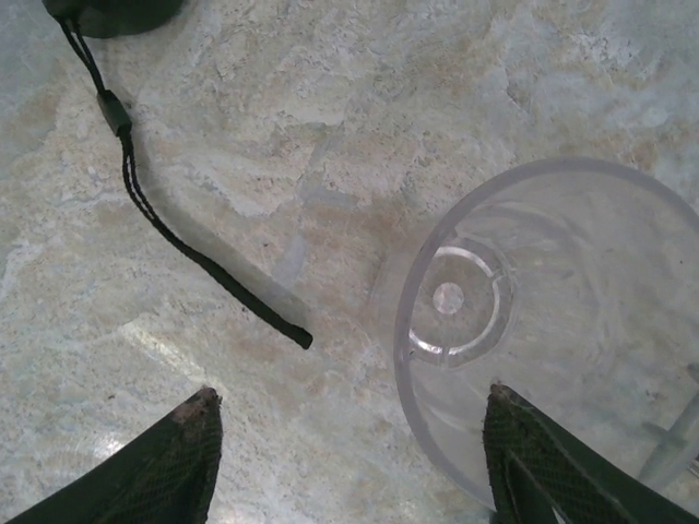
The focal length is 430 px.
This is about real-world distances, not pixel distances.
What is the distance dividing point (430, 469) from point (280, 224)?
12.5cm

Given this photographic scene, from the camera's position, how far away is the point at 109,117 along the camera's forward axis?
0.529 ft

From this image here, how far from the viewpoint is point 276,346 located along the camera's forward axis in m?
0.177

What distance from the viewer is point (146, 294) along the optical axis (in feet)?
0.560

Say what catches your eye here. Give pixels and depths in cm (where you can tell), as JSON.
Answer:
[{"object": "clear glass", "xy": [535, 328]}, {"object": "table", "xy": [328, 131], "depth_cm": 17.7}]

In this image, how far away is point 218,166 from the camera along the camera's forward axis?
0.566 feet

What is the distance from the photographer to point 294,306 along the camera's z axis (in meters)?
0.178

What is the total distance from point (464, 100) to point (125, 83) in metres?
0.139

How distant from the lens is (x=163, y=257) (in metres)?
0.171

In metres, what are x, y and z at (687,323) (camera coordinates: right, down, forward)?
(0.157, 0.027, 0.195)

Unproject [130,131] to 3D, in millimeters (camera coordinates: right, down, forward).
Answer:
(-84, -51, 164)

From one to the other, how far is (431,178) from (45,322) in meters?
0.167

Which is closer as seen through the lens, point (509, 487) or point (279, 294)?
point (509, 487)

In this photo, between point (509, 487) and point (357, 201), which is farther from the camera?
point (357, 201)

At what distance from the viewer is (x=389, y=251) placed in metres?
0.181

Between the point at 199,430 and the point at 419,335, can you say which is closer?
the point at 199,430

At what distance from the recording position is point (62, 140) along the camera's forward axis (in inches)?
6.51

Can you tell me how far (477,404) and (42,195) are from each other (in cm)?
19.9
